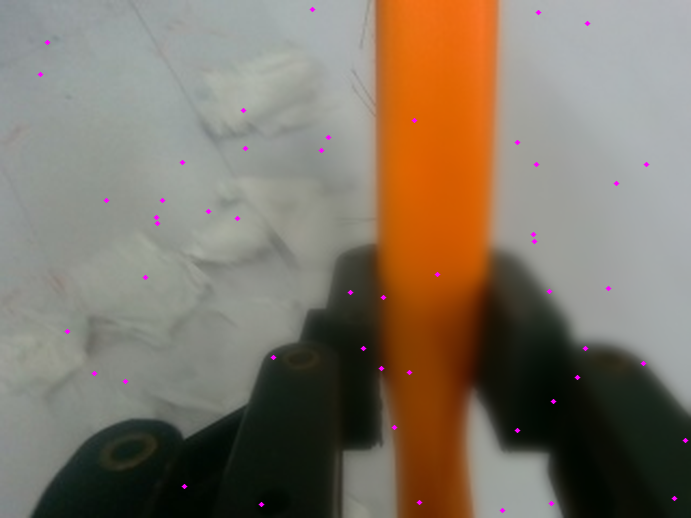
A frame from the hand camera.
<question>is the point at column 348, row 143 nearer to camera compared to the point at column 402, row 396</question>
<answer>no</answer>
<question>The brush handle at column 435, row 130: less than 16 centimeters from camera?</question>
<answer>yes</answer>
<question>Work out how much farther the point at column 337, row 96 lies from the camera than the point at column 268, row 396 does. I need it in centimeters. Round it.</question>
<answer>~18 centimeters</answer>
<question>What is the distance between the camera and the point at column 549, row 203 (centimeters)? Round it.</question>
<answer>~23 centimeters</answer>
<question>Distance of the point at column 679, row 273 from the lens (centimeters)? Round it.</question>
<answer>~22 centimeters</answer>
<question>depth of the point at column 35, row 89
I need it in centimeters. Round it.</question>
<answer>~25 centimeters</answer>
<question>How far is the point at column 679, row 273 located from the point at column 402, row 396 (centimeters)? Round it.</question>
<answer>~20 centimeters</answer>
